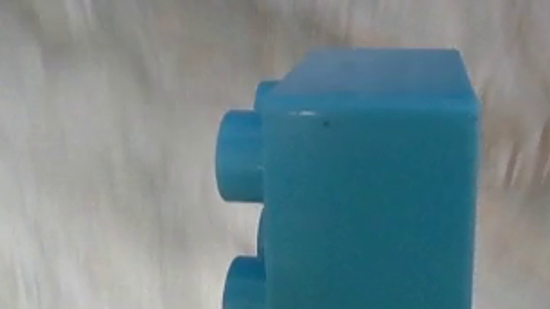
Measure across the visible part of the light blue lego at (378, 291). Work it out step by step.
True span ≈ 2.4 cm
Edges: (225, 291), (470, 291)
Span in the image = 470 - 225 = 245 px
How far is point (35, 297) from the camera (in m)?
0.205
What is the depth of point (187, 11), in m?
0.225
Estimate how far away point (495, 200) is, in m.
0.255
